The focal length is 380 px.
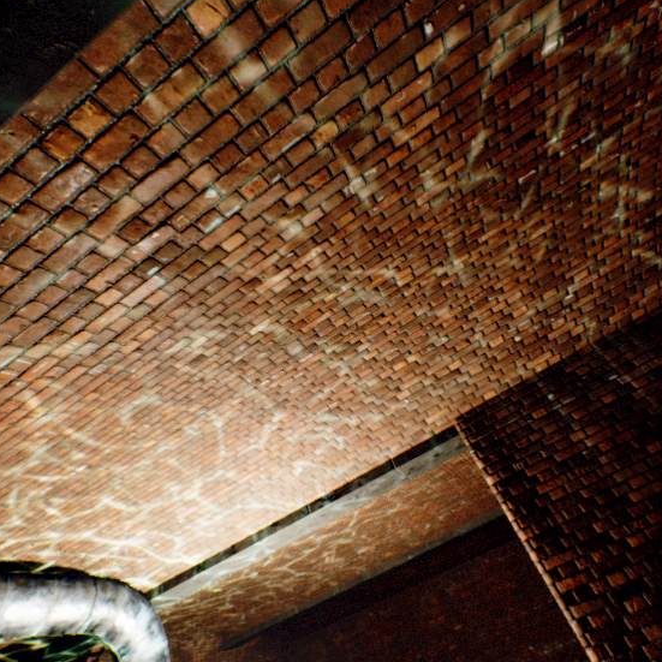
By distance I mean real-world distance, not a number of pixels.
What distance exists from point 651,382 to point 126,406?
191 inches

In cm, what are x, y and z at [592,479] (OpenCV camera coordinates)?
(244, 139, 354)

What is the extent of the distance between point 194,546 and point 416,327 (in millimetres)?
4143

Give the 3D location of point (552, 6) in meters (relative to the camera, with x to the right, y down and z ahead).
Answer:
(1.11, -1.63, 1.94)

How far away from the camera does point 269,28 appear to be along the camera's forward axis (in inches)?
61.5

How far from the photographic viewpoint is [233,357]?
3179mm

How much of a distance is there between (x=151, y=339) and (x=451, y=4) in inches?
102

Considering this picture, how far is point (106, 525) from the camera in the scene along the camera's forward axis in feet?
14.6

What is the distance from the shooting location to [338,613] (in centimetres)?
1272

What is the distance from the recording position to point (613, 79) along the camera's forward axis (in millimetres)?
2411

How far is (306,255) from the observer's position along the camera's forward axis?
104 inches

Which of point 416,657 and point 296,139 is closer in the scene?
point 296,139

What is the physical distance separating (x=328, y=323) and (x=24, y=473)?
3.02m

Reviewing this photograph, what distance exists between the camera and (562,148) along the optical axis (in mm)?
2674

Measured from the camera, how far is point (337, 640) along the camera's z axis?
1274 centimetres

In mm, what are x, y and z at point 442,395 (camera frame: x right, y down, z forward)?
(1239, 720, 4228)

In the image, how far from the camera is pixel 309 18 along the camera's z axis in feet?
5.21

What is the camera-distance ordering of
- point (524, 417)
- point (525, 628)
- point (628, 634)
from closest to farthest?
point (628, 634) < point (524, 417) < point (525, 628)

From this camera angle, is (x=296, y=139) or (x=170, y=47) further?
(x=296, y=139)

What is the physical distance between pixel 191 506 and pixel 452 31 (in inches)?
196

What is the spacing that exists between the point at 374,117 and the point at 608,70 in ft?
5.15

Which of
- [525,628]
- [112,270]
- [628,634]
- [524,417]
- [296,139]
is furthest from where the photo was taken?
[525,628]

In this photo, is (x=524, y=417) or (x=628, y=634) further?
(x=524, y=417)
